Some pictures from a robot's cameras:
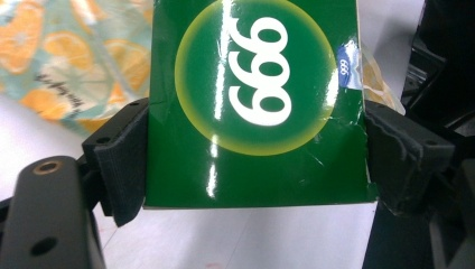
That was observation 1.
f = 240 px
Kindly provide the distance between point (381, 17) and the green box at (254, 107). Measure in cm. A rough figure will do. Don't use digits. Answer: thirty-nine centimetres
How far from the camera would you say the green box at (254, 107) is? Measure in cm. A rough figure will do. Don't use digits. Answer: seven centimetres
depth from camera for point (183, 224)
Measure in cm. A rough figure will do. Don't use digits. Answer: twenty-one centimetres
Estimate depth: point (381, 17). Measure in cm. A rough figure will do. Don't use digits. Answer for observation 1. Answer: thirty-six centimetres
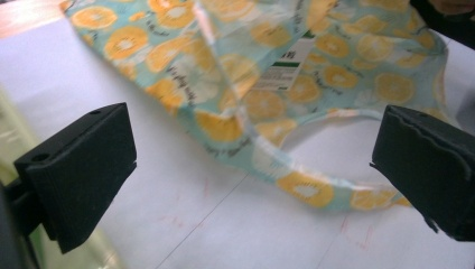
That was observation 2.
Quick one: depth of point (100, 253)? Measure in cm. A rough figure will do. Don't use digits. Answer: seventeen centimetres
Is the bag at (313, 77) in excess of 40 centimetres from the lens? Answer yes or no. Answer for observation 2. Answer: no
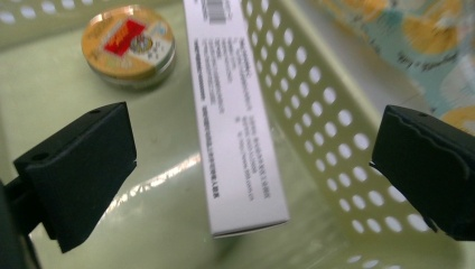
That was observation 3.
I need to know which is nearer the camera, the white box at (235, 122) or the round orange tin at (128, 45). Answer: the white box
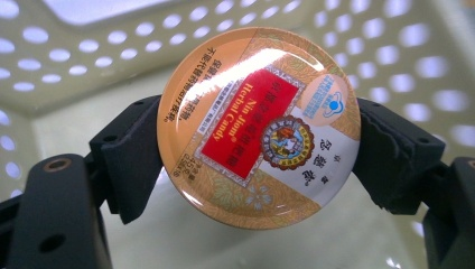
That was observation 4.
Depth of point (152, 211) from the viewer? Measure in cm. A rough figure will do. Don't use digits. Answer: fifteen centimetres
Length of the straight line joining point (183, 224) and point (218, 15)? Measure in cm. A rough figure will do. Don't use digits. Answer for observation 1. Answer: eighteen centimetres
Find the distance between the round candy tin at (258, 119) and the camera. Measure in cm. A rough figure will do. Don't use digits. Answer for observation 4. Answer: eight centimetres
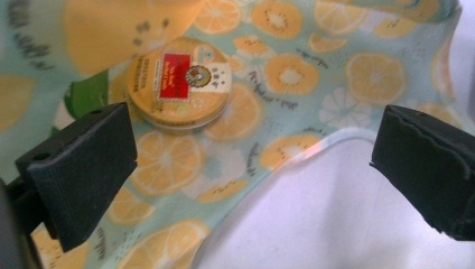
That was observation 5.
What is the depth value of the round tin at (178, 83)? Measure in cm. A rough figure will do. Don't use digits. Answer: seventeen centimetres
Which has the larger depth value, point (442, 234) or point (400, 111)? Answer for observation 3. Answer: point (442, 234)
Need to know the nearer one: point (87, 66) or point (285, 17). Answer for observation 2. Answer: point (285, 17)
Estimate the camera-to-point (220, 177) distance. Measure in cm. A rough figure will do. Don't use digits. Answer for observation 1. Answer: seven centimetres
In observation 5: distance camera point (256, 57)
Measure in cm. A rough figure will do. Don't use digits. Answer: twenty centimetres
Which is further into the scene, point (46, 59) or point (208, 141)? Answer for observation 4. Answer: point (46, 59)
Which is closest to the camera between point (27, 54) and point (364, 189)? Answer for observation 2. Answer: point (364, 189)
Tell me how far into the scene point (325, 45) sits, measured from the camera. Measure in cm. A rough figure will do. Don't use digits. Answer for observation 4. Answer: sixteen centimetres
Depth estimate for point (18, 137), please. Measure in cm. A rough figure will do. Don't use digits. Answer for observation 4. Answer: fourteen centimetres
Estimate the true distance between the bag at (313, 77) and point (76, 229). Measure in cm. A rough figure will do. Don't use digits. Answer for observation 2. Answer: thirty centimetres
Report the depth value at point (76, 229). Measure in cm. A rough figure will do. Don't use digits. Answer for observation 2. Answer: six centimetres
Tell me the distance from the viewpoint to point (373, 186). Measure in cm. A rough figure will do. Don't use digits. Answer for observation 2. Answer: twenty-one centimetres
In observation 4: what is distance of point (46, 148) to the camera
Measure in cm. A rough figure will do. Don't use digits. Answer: fifteen centimetres
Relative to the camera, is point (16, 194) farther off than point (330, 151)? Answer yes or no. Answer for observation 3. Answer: no
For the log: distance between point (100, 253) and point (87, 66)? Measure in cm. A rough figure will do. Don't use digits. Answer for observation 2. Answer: twenty centimetres
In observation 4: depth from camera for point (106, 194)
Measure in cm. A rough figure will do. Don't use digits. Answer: seven centimetres
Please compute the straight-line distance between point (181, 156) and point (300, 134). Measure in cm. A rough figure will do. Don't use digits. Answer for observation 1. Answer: four centimetres
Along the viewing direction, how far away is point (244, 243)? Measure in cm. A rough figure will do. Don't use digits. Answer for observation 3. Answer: seventeen centimetres
